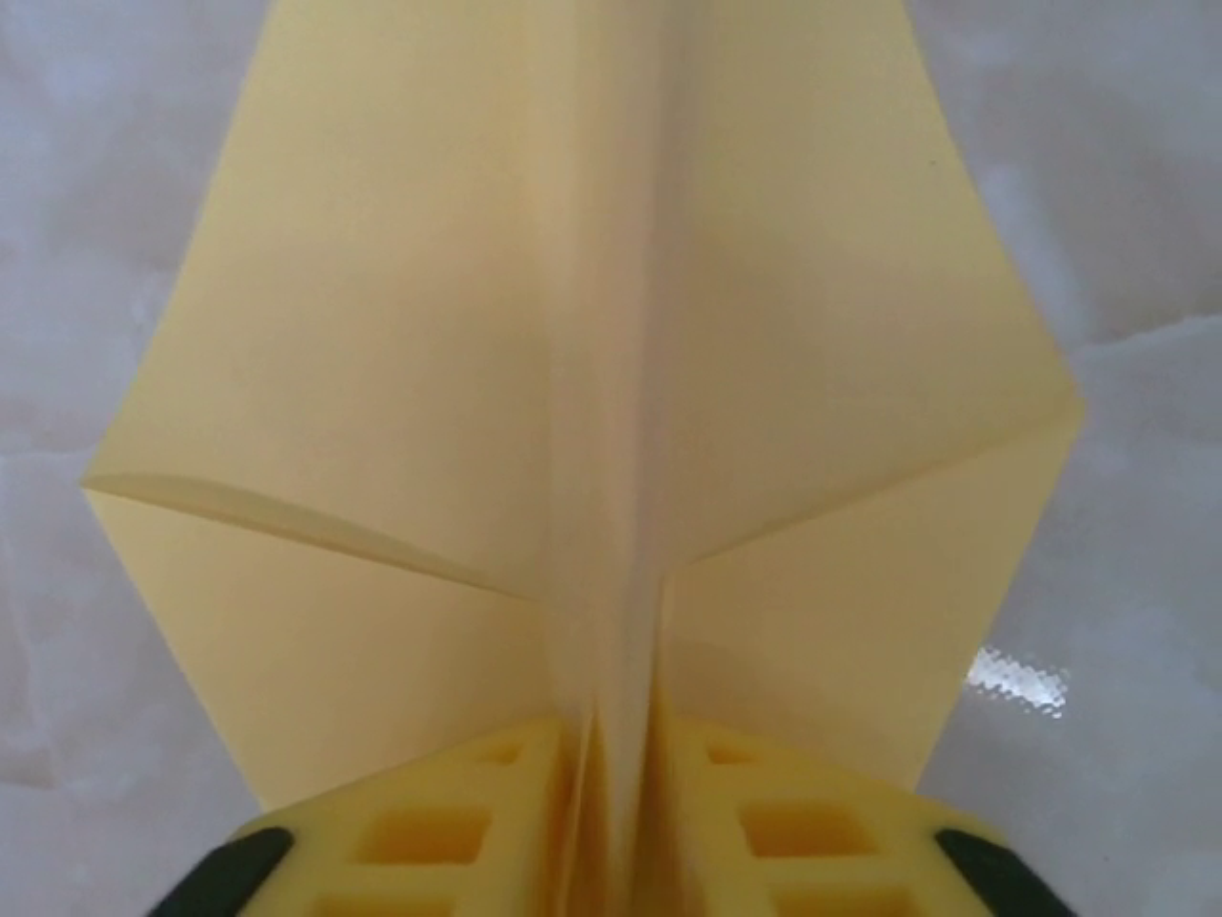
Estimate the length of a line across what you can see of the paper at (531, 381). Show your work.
True size ≈ 11.3 cm
Edge pixels: (191, 247), (1009, 571)
Size in pixels = √((1009 − 191)² + (571 − 247)²) = 880 px
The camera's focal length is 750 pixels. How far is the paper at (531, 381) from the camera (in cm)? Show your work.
Depth = focal length × true size ÷ size in pixels = 750 × 11.3 ÷ 880 = 9.6 cm
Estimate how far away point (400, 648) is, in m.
0.09
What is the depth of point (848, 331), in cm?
9.4
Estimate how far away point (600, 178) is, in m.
0.10
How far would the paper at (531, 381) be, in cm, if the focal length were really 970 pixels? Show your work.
Depth = focal length × true size ÷ size in pixels = 970 × 11.3 ÷ 880 = 12.5 cm
